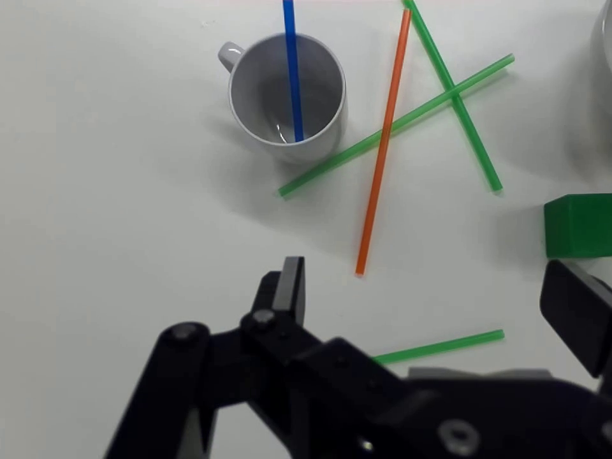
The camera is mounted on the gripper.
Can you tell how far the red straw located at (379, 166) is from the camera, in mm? 414 mm
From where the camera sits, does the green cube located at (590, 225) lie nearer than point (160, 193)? yes
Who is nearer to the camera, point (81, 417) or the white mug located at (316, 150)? the white mug located at (316, 150)
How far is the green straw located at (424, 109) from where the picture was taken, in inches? 16.1 in
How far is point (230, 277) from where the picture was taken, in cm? 43.1 cm
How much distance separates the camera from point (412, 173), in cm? 40.8 cm
